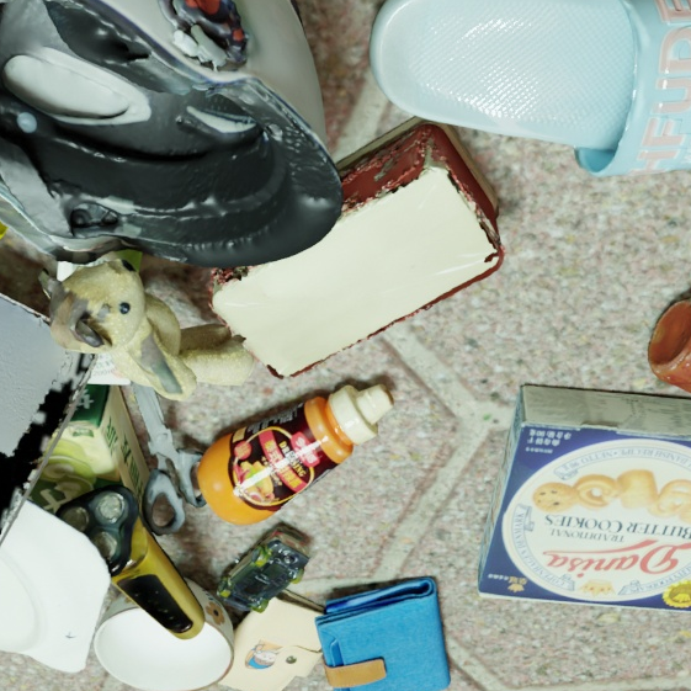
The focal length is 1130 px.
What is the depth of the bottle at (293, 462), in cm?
79.6
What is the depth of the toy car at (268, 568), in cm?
90.2
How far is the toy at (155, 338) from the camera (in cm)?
66.7
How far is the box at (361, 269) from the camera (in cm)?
67.6
